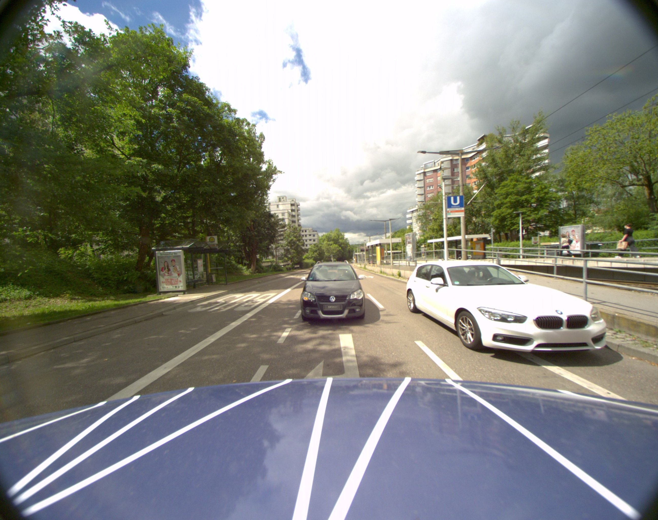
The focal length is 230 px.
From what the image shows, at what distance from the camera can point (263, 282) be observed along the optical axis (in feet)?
58.5

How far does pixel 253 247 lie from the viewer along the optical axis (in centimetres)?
2973

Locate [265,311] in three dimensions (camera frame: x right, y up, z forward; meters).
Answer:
(-2.24, -1.68, 8.01)

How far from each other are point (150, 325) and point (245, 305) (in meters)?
3.19

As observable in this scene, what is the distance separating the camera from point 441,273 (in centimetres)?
505

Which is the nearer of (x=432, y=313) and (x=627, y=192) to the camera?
(x=432, y=313)

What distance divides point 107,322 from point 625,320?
1200 cm

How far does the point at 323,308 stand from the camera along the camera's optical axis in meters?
5.30

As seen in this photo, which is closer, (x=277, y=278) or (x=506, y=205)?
(x=277, y=278)

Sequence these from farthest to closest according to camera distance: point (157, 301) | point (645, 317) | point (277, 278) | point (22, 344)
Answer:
1. point (277, 278)
2. point (157, 301)
3. point (22, 344)
4. point (645, 317)

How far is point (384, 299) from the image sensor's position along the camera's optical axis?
944 centimetres

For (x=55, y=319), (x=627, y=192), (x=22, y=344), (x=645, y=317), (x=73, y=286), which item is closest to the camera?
(x=645, y=317)

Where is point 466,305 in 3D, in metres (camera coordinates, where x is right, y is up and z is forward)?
(2.26, -0.71, 3.83)

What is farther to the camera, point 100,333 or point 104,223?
point 104,223

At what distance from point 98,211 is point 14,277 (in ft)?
23.0

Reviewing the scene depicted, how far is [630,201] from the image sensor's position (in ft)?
99.2

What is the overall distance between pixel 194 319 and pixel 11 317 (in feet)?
23.4

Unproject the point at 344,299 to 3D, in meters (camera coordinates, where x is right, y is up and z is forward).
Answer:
(0.33, -0.84, 5.27)

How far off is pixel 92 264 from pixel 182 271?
20.2 ft

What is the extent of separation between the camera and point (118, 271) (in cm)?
1422

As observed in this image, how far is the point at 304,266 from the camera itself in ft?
170

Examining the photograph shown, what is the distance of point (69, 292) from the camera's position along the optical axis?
11.2 meters

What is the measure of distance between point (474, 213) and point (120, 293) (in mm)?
53266
